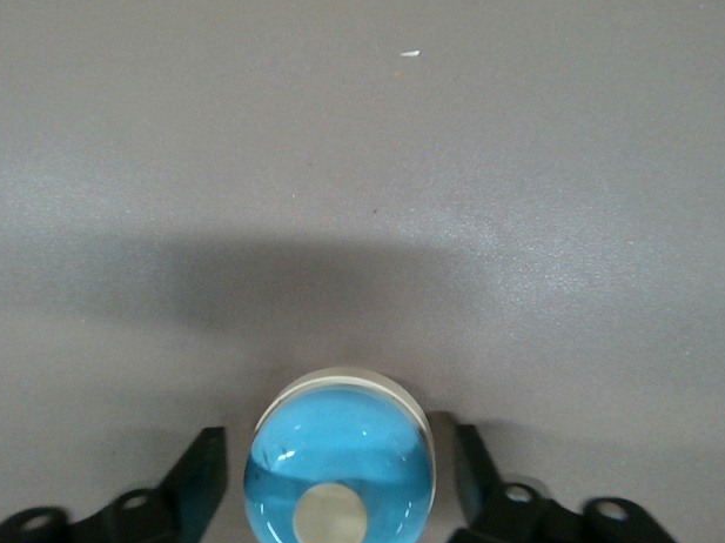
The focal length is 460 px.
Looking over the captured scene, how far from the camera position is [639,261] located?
0.150 meters

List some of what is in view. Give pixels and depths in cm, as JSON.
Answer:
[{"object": "blue bell", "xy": [340, 464], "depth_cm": 12.3}]

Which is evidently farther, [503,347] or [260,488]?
[503,347]

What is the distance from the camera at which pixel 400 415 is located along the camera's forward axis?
0.447ft

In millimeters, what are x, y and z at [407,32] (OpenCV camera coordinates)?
(15, -82, 155)

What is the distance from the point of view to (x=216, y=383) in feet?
0.527

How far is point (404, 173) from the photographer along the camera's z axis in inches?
6.12

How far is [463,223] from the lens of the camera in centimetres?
15.4

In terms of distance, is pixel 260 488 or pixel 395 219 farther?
pixel 395 219

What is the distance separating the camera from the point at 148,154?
0.531 feet

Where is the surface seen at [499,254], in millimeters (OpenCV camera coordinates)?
(47, -6, 153)

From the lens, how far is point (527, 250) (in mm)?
153

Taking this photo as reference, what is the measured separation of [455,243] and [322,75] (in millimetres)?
74

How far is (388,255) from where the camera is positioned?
6.14 inches

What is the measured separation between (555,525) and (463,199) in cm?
9.8

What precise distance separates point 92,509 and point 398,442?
4.73 inches

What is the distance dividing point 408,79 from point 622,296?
10.3 centimetres
